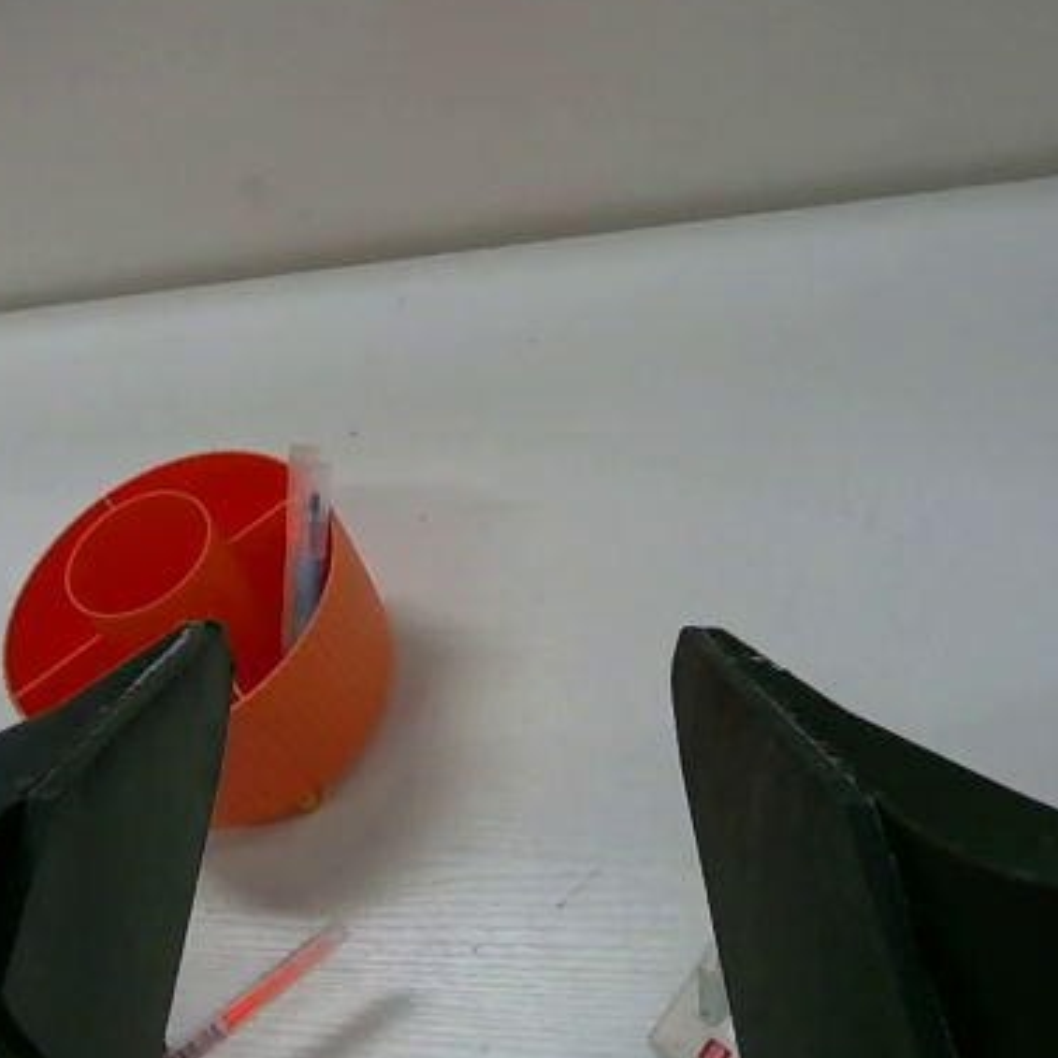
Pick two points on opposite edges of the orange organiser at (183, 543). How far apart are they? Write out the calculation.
Real size ≈ 16.4 cm
Opposite edges: (59, 534), (378, 717)
Apparent size = √((378 - 59)² + (717 - 534)²) = 368 px
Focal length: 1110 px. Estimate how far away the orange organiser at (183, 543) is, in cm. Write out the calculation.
Depth = focal length · real size / apparent size = 1110 · 16.4 / 368 = 49.5 cm
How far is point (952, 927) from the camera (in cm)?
6.6
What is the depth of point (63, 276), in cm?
78.6
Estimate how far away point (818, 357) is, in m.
0.557
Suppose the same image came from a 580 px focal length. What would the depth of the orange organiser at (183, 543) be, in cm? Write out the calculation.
Depth = focal length · real size / apparent size = 580 · 16.4 / 368 = 25.8 cm
